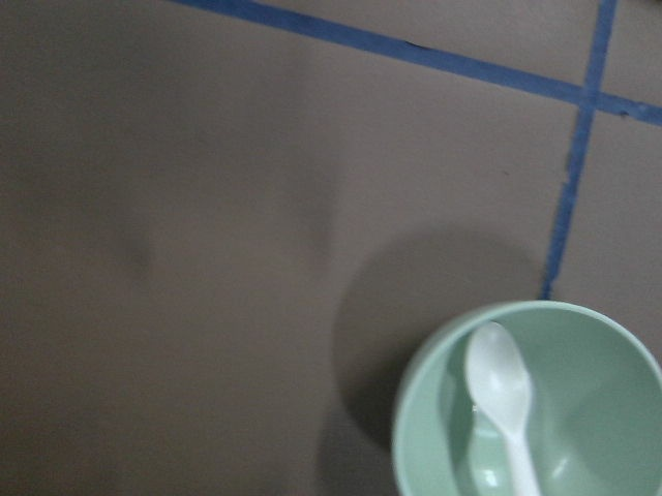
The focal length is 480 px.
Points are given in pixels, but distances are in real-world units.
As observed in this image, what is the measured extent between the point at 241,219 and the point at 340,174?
0.056 meters

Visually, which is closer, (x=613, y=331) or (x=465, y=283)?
(x=613, y=331)

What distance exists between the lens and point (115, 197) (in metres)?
0.237

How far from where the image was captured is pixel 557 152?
25.7 centimetres

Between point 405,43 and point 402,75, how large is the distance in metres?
0.016

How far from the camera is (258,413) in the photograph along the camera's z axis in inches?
10.02

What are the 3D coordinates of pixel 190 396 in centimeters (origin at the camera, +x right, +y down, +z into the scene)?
(-7.3, 7.6, 25.0)

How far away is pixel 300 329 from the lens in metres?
0.252

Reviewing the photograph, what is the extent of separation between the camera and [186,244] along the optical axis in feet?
0.796

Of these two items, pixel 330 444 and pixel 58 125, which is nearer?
pixel 58 125

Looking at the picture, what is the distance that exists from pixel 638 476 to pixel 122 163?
28.9cm

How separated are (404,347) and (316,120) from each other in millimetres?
128

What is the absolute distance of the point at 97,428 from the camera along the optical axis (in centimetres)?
24.6

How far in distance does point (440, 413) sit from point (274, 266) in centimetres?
11.6

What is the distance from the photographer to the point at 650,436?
0.736 ft

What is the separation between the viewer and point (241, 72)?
9.36 inches

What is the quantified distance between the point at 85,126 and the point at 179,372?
0.429 ft

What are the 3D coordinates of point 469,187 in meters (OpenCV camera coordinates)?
(0.073, -0.033, 0.254)

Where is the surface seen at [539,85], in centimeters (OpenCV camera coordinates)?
(10.9, -8.7, 25.2)

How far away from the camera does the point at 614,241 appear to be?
0.870 ft
